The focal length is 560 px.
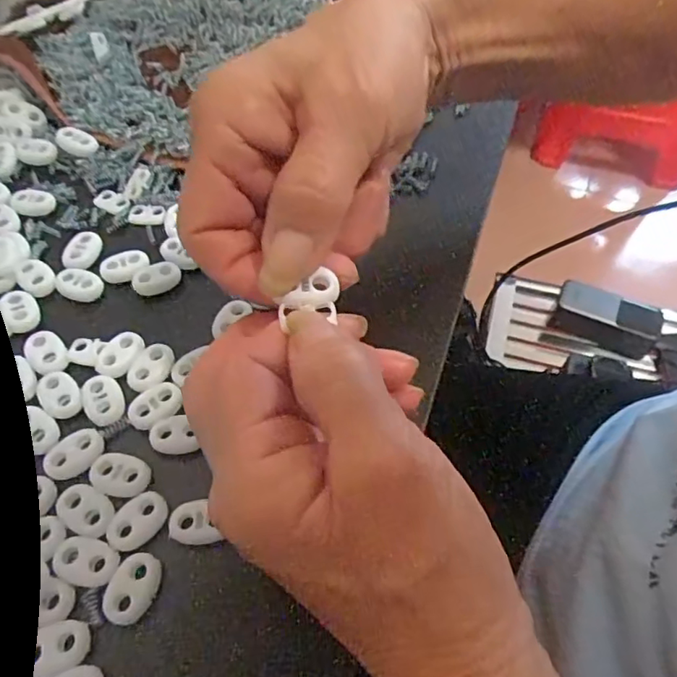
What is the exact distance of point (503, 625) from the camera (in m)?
0.14

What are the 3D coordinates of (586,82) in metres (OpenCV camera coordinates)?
(0.109, -0.113, 0.248)

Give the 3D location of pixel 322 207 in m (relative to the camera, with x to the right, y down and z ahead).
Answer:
(-0.005, -0.040, 0.171)

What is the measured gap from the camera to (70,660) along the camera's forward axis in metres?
0.18

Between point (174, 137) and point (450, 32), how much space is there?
17.4 cm

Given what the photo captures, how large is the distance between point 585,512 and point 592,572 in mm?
37

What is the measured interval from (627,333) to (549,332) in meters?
0.09

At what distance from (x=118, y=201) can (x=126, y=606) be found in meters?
0.20

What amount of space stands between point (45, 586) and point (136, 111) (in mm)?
264

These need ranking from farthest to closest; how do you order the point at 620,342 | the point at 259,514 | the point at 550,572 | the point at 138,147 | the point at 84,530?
the point at 620,342 → the point at 138,147 → the point at 550,572 → the point at 84,530 → the point at 259,514

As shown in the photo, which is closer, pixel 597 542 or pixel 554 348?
pixel 597 542

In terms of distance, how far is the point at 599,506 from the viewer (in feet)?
0.91

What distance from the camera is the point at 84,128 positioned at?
0.32m

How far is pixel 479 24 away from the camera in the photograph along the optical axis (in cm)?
21.2

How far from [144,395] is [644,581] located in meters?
0.22

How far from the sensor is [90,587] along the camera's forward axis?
0.626 feet

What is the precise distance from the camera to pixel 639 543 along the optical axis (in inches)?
9.61

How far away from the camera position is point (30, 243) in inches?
11.17

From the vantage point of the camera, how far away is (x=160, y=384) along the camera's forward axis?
233 mm

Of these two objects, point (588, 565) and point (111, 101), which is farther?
point (111, 101)

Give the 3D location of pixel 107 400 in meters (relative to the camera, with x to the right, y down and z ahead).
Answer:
(-0.094, 0.025, 0.229)

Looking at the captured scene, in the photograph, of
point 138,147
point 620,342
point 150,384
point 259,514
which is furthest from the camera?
point 620,342

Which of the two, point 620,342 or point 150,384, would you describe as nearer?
point 150,384
